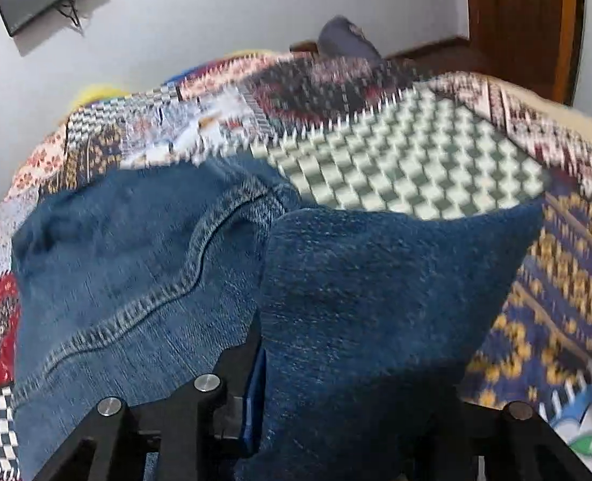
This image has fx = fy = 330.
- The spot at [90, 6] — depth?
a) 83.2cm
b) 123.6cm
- a)
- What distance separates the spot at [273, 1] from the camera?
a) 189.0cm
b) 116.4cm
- b)
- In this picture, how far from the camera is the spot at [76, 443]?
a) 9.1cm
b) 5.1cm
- b)
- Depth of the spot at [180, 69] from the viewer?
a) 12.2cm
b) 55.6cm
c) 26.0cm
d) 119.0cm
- d)
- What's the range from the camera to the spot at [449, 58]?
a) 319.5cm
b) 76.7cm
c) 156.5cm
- c)
